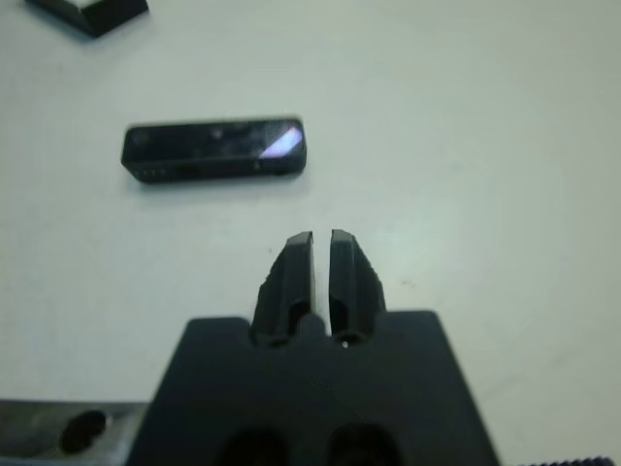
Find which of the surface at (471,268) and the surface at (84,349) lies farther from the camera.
The farther one is the surface at (471,268).
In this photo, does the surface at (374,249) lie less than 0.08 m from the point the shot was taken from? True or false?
false
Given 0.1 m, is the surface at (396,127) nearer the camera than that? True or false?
false
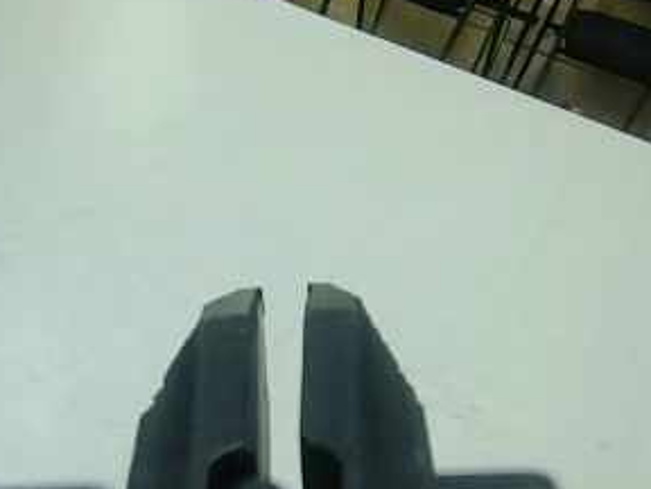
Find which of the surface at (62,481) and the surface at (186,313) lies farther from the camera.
The farther one is the surface at (186,313).
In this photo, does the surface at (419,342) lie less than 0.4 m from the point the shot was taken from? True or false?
true
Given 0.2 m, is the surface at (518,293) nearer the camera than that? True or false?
false
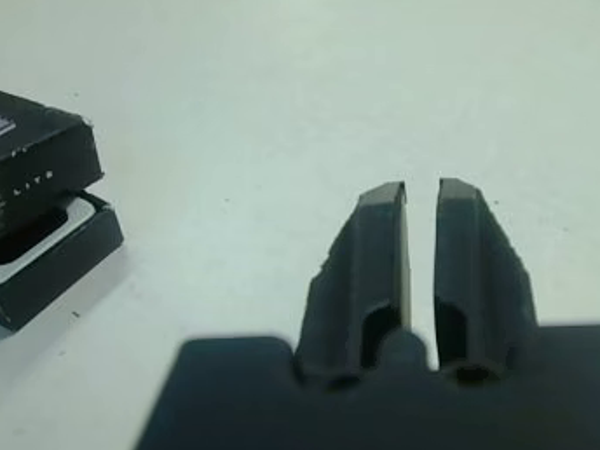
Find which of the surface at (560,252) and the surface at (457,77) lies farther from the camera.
The farther one is the surface at (457,77).
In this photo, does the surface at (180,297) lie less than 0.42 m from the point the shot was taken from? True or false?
true
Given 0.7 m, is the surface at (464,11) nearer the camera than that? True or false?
true
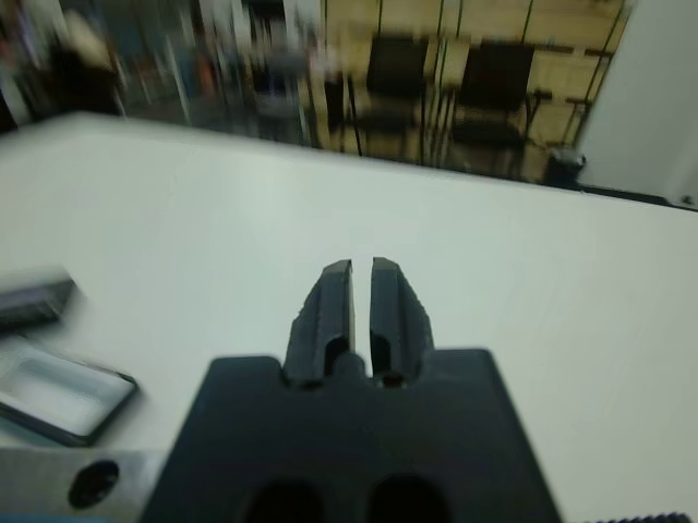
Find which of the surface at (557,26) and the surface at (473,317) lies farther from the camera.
The farther one is the surface at (557,26).
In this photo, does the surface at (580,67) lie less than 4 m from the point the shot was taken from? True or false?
true
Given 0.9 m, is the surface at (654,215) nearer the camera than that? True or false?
true
